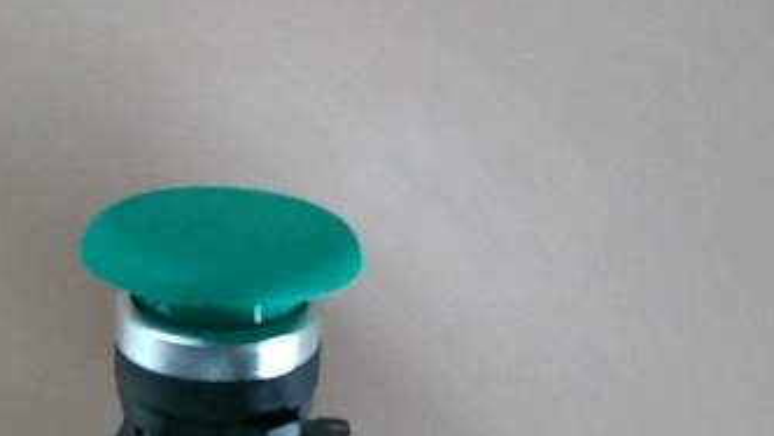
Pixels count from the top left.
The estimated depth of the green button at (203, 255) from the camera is 123 mm.
